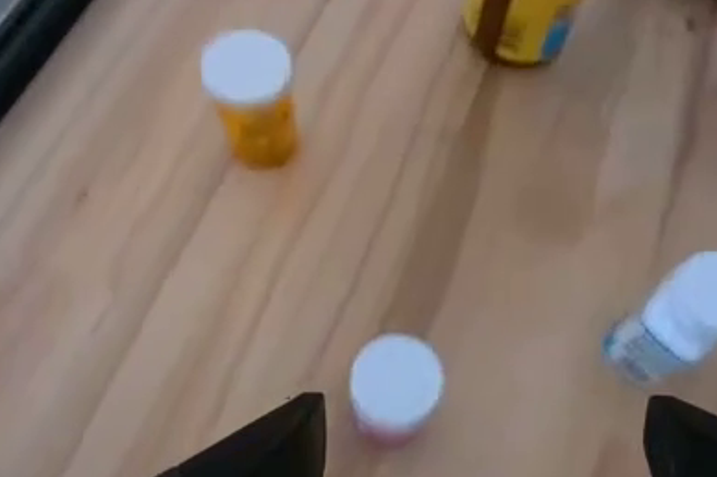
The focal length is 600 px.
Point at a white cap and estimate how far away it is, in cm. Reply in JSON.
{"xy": [246, 67], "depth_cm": 30.0}
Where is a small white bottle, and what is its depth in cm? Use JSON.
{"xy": [703, 307], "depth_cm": 26.9}
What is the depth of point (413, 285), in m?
0.345
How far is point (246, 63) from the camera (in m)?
0.301
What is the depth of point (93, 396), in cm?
30.3
